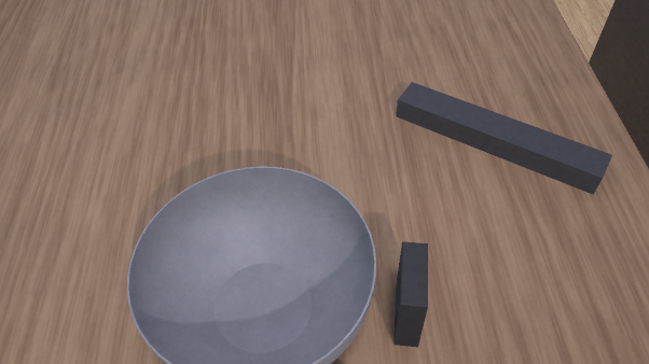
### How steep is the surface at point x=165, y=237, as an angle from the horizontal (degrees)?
75

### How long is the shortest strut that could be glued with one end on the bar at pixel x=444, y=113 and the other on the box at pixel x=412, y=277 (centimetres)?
15.6

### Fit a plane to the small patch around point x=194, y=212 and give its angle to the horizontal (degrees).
73

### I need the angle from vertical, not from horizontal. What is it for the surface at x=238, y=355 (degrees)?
60

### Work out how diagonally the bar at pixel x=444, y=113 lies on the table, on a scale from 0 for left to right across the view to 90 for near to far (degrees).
32

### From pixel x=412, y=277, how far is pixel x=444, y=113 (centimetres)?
20.4

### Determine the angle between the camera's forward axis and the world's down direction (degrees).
39

